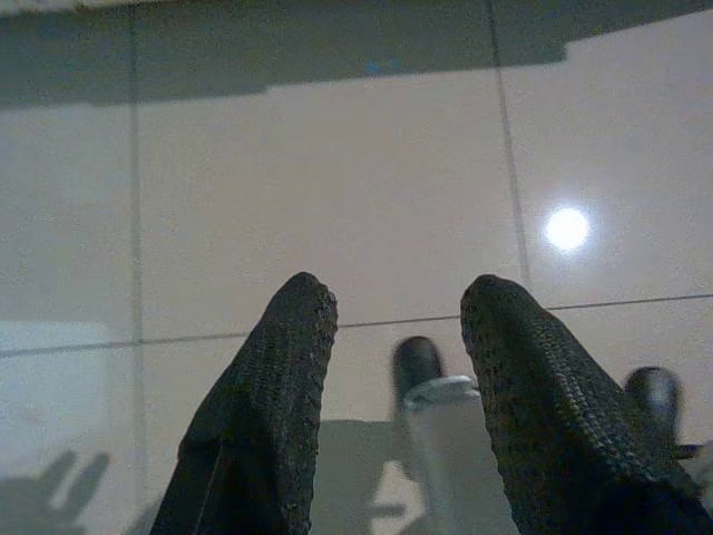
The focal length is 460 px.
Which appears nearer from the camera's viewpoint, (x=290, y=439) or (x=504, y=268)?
(x=290, y=439)

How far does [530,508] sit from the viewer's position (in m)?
0.07

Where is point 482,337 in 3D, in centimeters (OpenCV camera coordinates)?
(2.4, 1.4, 8.8)

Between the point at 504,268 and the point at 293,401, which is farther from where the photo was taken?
the point at 504,268

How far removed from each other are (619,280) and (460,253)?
23.1 cm

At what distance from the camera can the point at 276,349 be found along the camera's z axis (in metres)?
0.07

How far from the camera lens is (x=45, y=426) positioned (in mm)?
661

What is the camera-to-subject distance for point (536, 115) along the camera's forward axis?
0.69m

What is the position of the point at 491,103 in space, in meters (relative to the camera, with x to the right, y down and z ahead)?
(0.201, -0.250, 0.691)

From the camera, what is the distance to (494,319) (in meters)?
0.08

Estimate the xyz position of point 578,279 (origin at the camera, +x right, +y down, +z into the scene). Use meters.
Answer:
(0.316, 0.018, 0.655)

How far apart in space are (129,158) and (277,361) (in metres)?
0.75

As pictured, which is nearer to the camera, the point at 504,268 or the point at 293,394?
the point at 293,394

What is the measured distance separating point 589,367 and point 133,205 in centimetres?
74.3

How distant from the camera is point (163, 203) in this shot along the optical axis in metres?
0.69

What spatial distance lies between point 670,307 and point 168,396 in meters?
0.73

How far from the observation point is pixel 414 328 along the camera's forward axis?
2.158ft

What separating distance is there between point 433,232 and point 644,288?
311mm

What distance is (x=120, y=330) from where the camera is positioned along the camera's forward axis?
2.190 feet

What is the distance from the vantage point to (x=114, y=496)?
64.9 centimetres

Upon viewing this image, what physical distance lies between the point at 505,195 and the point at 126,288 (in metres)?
0.58
